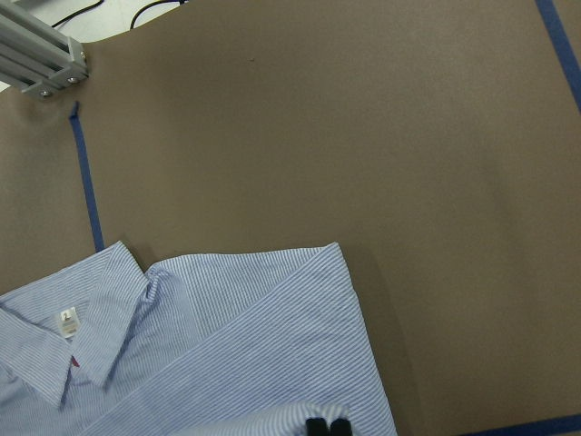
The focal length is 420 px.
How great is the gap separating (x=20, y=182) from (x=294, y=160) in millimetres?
285

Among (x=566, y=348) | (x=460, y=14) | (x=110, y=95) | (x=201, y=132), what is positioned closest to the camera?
(x=566, y=348)

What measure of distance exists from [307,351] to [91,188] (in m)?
0.249

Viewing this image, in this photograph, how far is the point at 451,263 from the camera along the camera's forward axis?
291mm

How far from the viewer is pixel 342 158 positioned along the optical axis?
0.322 metres

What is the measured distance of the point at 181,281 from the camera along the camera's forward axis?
347 millimetres

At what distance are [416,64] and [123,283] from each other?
29.7cm

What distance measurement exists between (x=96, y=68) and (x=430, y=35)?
303 millimetres

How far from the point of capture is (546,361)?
271 mm

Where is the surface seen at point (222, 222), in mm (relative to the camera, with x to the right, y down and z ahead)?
(-57, 5, 347)

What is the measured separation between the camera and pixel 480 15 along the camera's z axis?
0.304 metres

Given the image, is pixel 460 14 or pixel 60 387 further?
pixel 60 387

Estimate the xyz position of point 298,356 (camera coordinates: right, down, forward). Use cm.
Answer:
(0.5, 10.3, 31.0)

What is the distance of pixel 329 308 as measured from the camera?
0.995 feet

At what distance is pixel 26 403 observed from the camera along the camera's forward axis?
38.5 cm

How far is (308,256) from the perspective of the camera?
314mm

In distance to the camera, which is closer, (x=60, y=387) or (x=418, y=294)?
(x=418, y=294)

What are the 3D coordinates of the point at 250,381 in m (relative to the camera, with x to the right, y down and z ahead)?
(-0.032, 0.126, 0.322)

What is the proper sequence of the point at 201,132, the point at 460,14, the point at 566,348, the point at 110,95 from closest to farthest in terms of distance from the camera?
the point at 566,348, the point at 460,14, the point at 201,132, the point at 110,95

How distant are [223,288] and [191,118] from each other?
0.492 feet

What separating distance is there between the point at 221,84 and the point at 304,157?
0.101 meters

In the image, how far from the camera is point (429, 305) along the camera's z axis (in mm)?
292

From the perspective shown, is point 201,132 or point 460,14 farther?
point 201,132
